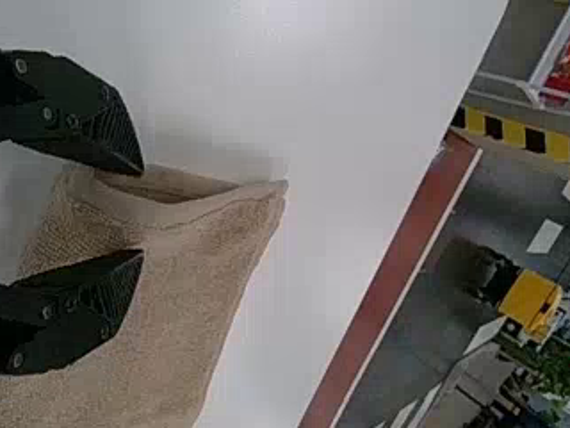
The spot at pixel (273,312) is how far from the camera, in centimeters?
Depth: 37.7 centimeters.
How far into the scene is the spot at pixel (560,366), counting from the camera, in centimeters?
Maybe 742.9 centimeters.
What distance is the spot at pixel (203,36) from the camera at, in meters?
Its depth is about 0.213 meters.
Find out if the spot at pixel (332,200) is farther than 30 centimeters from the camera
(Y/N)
Y
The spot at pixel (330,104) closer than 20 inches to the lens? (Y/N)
Y
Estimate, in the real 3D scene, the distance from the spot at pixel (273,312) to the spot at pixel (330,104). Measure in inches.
8.0 inches
